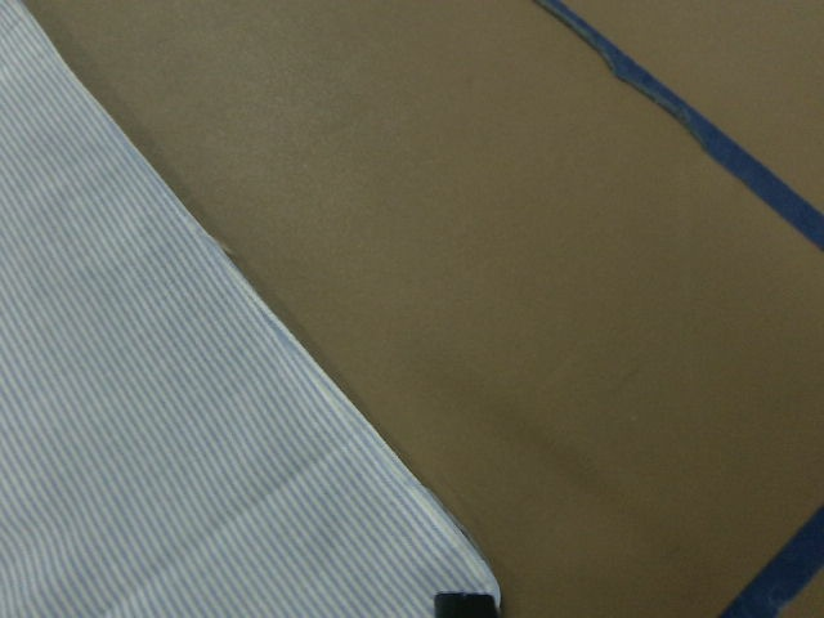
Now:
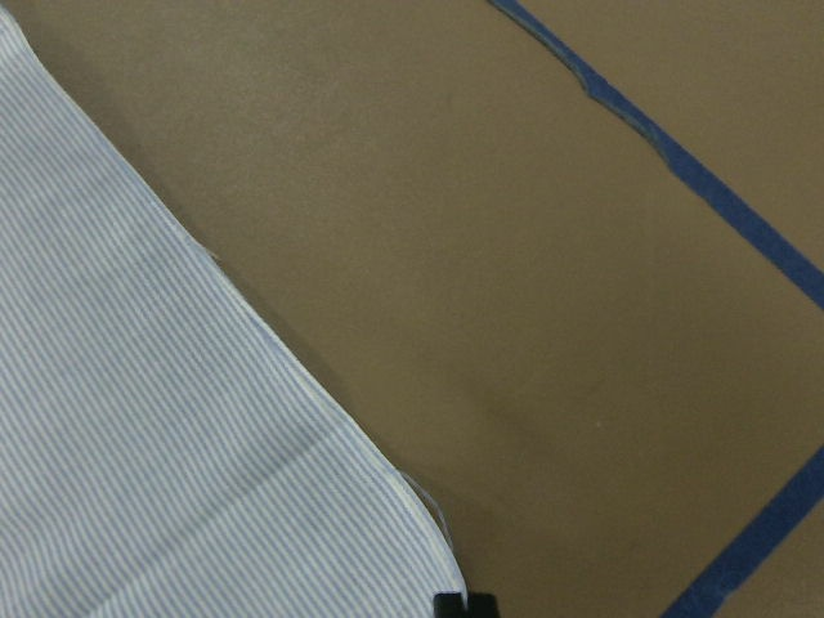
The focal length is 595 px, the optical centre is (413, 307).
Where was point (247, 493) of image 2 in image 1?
[257, 503]
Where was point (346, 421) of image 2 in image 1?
[365, 428]
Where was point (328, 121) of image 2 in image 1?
[346, 107]
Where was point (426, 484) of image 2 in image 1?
[450, 493]
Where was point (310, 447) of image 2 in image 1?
[326, 455]
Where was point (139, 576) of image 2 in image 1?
[136, 590]
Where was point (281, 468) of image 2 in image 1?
[294, 476]
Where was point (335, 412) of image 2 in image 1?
[351, 414]
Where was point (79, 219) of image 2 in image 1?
[85, 210]
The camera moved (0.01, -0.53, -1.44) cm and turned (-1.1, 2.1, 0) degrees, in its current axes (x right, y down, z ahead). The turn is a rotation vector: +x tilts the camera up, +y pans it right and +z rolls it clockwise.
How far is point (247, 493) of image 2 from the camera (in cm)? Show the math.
In image 1: (257, 503)
Lens distortion: small
Corrected for the turn = (257, 503) rotated by (1.1, -2.1, 0) degrees = (234, 492)
Disparity in x = 234 - 247 = -13 px
Pixels from centre = 234 - 413 = -179 px
Depth = (focal length × move right - pixels from centre × move ahead) / disparity = (595 × 0.01 - (-179) × (-1.44)) / (-13) = (5.95 - 257.76) / (-13) = -251.81 / (-13) = 19.4 cm
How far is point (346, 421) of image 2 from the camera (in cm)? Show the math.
In image 1: (365, 428)
Lens distortion: small
Corrected for the turn = (365, 428) rotated by (1.1, -2.1, 0) degrees = (343, 417)
Disparity in y = 417 - 421 = -4 px, too small to triangulate
Estimated depth ≈ 19.2 cm
